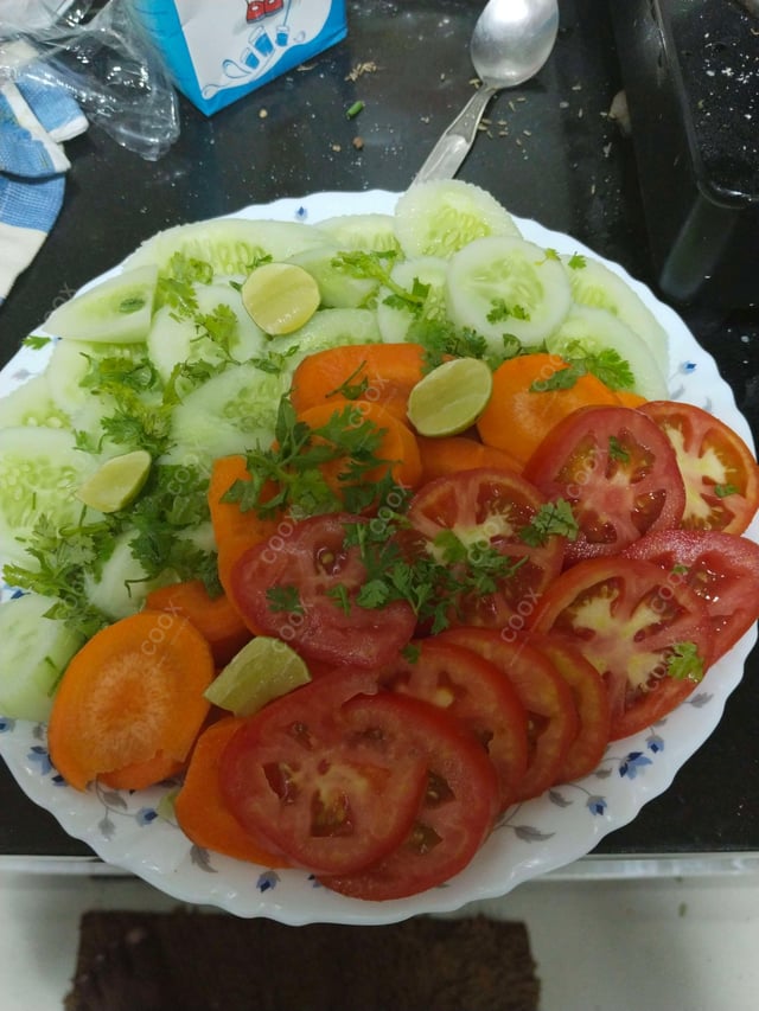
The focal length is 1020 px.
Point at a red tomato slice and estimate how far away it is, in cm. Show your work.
Location: (438, 808)
Edge pixels: (414, 894), (442, 711)
Size in pixels = √((442 − 414)² + (894 − 711)²) = 185 px
Actual size ≈ 5.4 cm
Depth = focal length × actual size ÷ size in pixels = 1020 × 5.4 ÷ 185 = 29.8 cm
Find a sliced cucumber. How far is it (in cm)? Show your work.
Location: (228, 244)
Edge pixels: (126, 261), (323, 237)
Size in pixels = √((323 − 126)² + (261 − 237)²) = 198 px
Actual size ≈ 7.8 cm
Depth = focal length × actual size ÷ size in pixels = 1020 × 7.8 ÷ 198 = 40.2 cm
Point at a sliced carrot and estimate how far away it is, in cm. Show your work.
Location: (131, 696)
Edge pixels: (59, 772), (195, 629)
Size in pixels = √((195 − 59)² + (772 − 629)²) = 197 px
Actual size ≈ 6.1 cm
Depth = focal length × actual size ÷ size in pixels = 1020 × 6.1 ÷ 197 = 31.6 cm
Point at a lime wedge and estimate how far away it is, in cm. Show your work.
Location: (257, 676)
Edge pixels: (209, 701), (298, 656)
Size in pixels = √((298 − 209)² + (701 − 656)²) = 100 px
Actual size ≈ 3.0 cm
Depth = focal length × actual size ÷ size in pixels = 1020 × 3.0 ÷ 100 = 30.6 cm
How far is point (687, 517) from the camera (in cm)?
35.0
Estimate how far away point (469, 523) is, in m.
0.325
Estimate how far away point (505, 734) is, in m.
0.300
